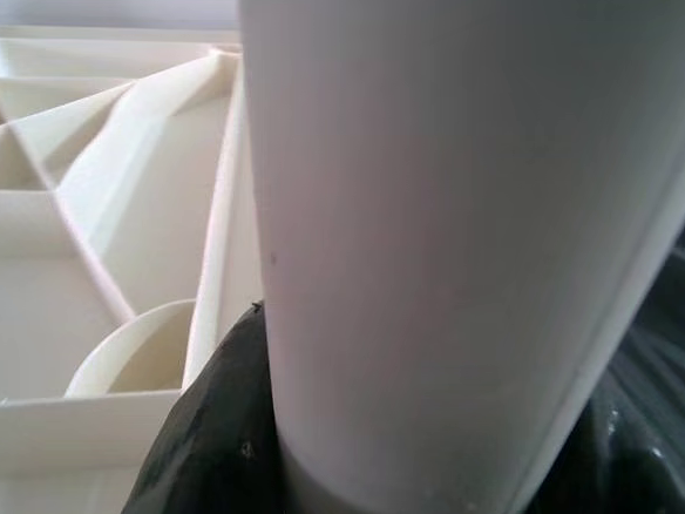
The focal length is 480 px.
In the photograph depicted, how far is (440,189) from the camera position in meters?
0.046

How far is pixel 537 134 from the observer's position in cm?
4.3

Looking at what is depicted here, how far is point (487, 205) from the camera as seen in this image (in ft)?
0.150

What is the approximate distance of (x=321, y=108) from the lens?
47mm

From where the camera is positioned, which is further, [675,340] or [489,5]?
[675,340]

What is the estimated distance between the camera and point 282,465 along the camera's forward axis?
0.062 m

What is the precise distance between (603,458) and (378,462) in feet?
0.089

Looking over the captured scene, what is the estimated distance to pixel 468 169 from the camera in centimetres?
4.4

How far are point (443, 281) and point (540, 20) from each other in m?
0.025

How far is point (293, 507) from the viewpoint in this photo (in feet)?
0.208

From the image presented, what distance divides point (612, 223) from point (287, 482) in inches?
1.98

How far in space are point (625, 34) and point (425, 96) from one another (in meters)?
0.017

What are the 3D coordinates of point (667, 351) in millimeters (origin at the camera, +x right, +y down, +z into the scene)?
(159, 46, 228)

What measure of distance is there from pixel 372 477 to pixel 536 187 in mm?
37

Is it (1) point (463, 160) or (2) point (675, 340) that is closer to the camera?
(1) point (463, 160)

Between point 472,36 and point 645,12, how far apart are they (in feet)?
0.045

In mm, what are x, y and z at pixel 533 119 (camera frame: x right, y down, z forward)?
(17, -12, 42)

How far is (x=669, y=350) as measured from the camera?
0.229 m

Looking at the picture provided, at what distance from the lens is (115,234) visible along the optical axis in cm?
24.0

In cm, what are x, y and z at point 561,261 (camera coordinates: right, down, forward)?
(2.3, 0.0, 4.8)
